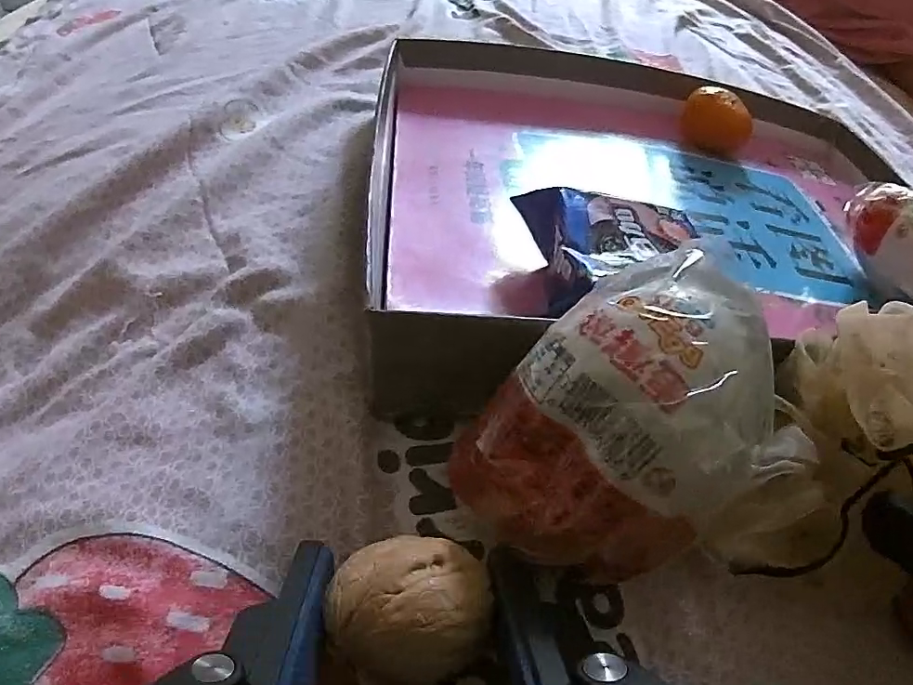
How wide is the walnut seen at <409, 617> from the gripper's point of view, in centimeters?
approx. 3.1 cm
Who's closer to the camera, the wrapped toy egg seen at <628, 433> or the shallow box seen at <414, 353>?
the wrapped toy egg
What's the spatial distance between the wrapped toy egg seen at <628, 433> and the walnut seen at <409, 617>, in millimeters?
approx. 49 mm
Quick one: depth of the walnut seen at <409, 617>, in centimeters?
approx. 9.5 cm
